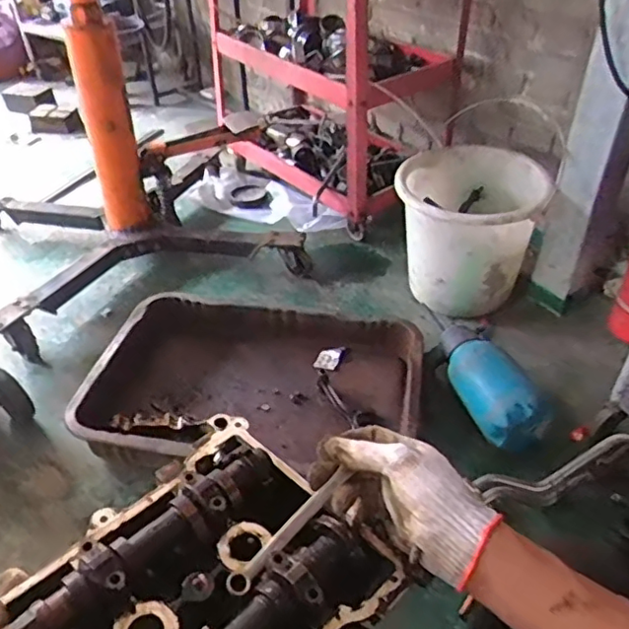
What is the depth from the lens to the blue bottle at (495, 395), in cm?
125.7
